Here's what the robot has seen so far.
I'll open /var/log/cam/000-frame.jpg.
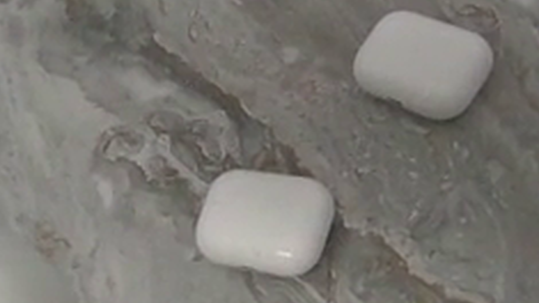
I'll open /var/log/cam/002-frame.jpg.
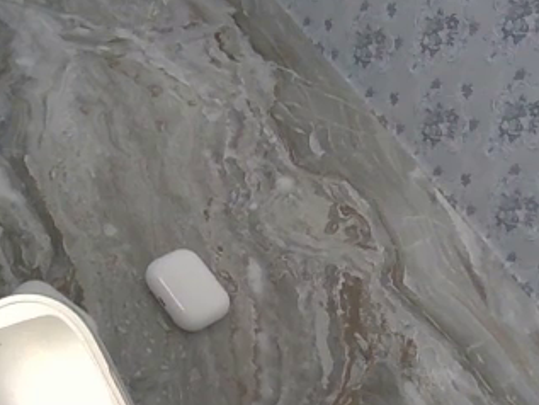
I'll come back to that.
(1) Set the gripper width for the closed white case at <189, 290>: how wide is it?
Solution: About 5.9 centimeters
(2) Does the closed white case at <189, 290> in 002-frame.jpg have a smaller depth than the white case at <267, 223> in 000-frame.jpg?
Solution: No
